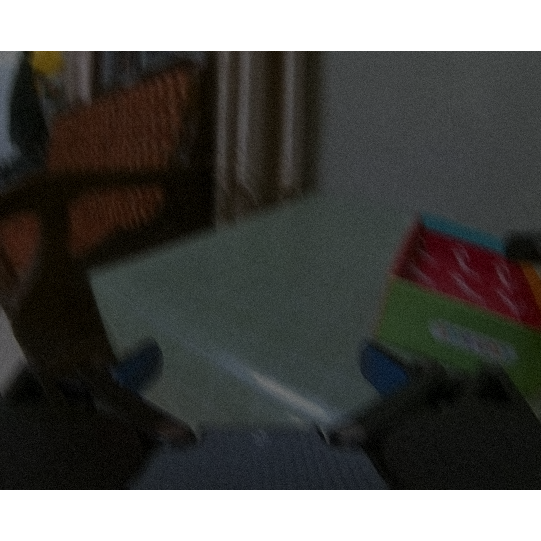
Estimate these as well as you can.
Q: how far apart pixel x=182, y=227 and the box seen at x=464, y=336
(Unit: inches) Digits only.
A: 29.3
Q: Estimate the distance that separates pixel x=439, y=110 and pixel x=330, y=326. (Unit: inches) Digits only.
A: 22.4
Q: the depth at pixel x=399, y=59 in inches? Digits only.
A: 20.3
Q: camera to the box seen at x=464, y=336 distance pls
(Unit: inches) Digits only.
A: 7.6
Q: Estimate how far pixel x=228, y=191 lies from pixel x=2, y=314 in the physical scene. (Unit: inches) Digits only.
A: 25.8
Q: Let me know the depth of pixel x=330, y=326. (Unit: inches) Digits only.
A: 10.1
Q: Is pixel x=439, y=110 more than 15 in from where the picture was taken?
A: yes
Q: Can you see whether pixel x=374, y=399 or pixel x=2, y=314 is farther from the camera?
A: pixel x=2, y=314
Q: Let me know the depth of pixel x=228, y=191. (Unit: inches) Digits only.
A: 28.1
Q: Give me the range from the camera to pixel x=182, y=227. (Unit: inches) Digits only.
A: 31.7
